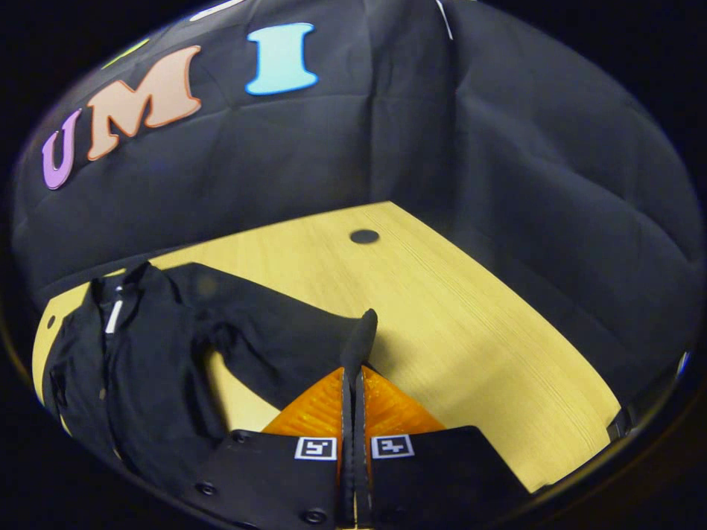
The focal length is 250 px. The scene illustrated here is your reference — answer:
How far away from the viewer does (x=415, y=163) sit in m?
0.581

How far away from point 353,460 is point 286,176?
582 millimetres

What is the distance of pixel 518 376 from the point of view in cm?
19.2

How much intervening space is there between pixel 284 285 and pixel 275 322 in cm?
7.6

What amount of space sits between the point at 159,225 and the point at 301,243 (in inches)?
16.70

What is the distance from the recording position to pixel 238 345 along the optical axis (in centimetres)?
22.6

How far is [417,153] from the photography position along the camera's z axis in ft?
1.857

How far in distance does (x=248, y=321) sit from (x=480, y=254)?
708 millimetres

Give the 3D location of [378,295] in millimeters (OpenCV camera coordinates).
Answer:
(31, 41, 299)

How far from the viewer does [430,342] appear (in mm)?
236

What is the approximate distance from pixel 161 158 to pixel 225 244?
12.83 inches

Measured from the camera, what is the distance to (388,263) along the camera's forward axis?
0.354 meters

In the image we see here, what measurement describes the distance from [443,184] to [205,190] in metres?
0.633

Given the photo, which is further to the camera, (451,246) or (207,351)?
(451,246)

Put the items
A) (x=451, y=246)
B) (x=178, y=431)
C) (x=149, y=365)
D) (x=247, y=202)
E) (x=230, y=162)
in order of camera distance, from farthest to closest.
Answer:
(x=247, y=202) → (x=230, y=162) → (x=451, y=246) → (x=149, y=365) → (x=178, y=431)

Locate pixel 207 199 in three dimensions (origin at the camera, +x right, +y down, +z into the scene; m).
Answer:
(-0.347, -0.191, 0.499)

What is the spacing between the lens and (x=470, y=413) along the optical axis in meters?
0.165

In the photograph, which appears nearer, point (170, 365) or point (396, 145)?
point (170, 365)

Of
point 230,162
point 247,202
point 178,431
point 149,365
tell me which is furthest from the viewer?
point 247,202

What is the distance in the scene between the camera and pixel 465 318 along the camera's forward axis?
0.861 feet

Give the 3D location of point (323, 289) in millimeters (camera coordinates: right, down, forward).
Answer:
(-38, 34, 313)

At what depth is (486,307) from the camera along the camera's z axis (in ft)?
0.912

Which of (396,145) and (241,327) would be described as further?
(396,145)
